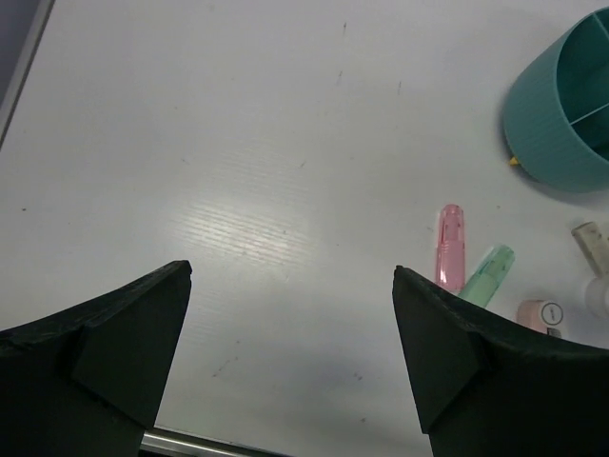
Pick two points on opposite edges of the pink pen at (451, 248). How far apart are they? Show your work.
Physical span ≈ 2.5 cm
Edges: (438, 247), (463, 249)
Span in the image = √((463 − 438)² + (249 − 247)²) = 25 px
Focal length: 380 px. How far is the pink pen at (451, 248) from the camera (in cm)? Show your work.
Distance from the camera = focal length × physical span / span in the image = 380 × 2.5 / 25 = 38.0 cm
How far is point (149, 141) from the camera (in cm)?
36.7
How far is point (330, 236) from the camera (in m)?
0.367
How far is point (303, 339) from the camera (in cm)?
35.3
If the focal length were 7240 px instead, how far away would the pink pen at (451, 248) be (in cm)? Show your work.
Distance from the camera = focal length × physical span / span in the image = 7240 × 2.5 / 25 = 724.0 cm
